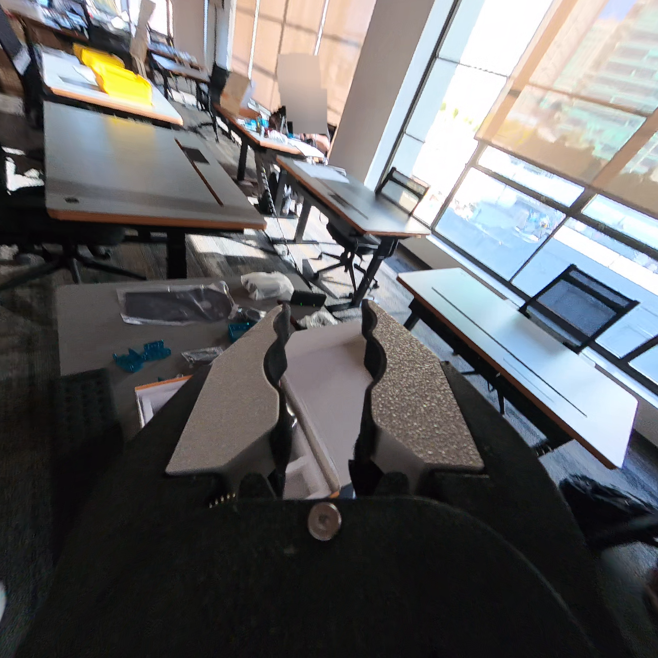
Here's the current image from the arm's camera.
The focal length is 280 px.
### How far off is point (x=459, y=480) from whoever took this picture? (Unit: m) Format: JSON
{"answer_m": 0.06}

### Which would the camera see as farther away: point (x=218, y=209) or point (x=563, y=251)? Format: JSON
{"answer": "point (x=563, y=251)"}

### Is point (x=38, y=134) in excess of 7 m from the lens? Format: JSON
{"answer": false}

